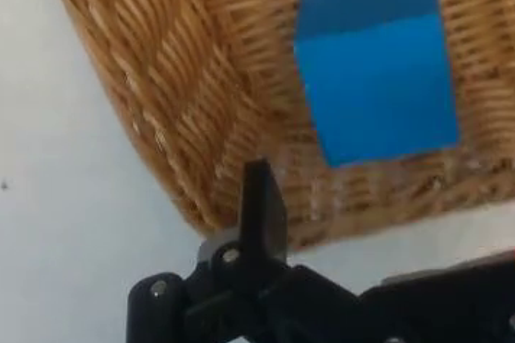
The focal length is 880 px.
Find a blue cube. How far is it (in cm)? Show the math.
Position in the image: (369, 39)
Edges: (302, 78), (446, 53)
Span in the image = √((446 - 302)² + (78 - 53)²) = 146 px
Real span ≈ 4.9 cm
Distance from the camera = focal length × real span / span in the image = 880 × 4.9 / 146 = 29.5 cm
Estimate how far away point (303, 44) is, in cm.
29.1
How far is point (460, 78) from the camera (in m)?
0.35
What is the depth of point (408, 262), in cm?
42.1
